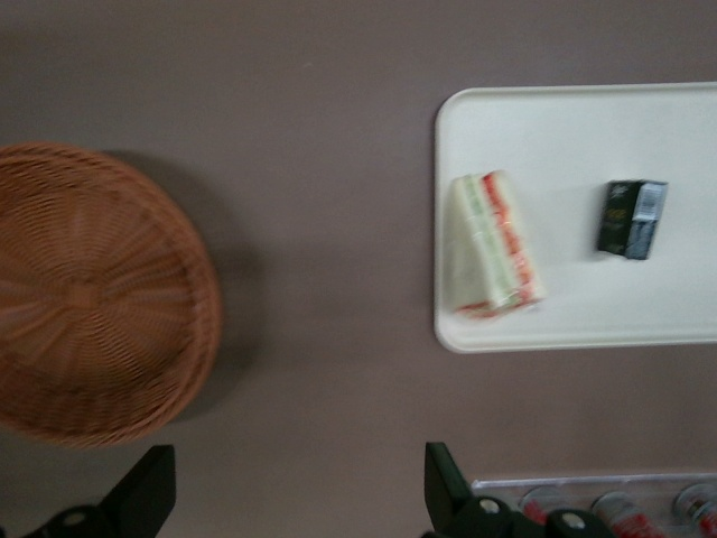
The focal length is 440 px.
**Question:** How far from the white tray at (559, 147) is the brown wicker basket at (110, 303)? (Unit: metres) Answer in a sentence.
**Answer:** The straight-line distance between the brown wicker basket at (110, 303) and the white tray at (559, 147) is 0.48 meters.

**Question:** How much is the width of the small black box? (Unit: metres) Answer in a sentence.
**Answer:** The breadth of the small black box is about 0.05 meters.

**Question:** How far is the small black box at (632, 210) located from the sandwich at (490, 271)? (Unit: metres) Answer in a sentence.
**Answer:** A straight line from the small black box at (632, 210) to the sandwich at (490, 271) would be 0.15 meters long.

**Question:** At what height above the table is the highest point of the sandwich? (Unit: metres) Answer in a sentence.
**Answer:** Measured up from the table, the highest point of the sandwich is at 0.09 meters.

